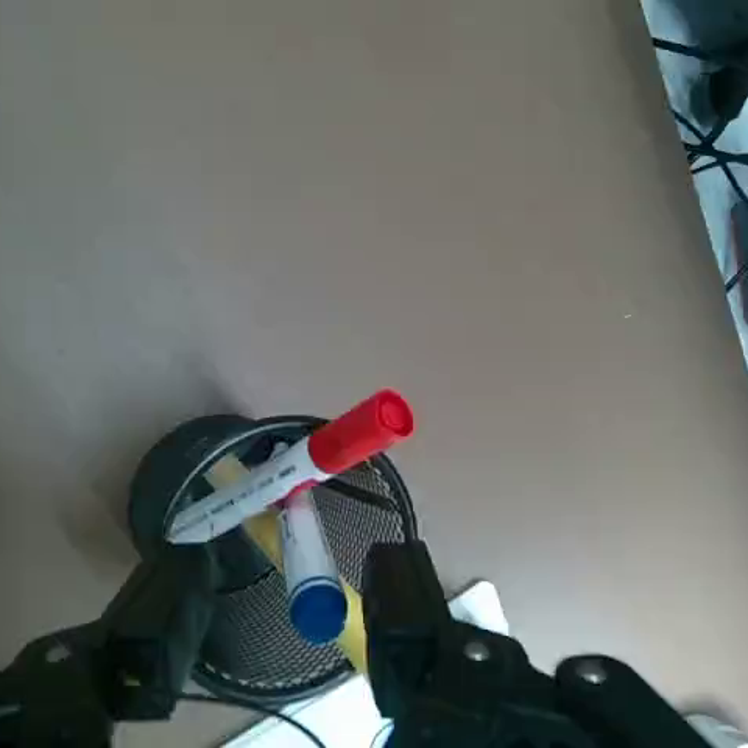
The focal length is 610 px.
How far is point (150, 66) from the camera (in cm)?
26.5
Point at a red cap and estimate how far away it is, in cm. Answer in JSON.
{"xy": [379, 421], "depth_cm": 16.2}
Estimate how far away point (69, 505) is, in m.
0.25
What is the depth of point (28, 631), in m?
0.24
